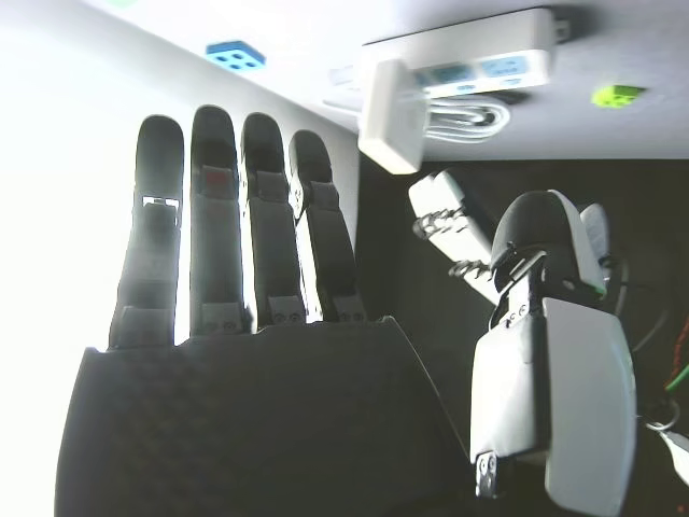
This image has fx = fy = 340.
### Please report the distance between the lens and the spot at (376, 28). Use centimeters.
Its depth is about 30.0 cm.

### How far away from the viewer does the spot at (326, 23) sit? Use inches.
The depth is 11.7 in.

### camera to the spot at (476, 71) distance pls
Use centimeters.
29.0 cm from the camera.

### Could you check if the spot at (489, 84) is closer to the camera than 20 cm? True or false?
False.

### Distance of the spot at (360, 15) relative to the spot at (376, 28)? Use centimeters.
Roughly 2.2 cm.

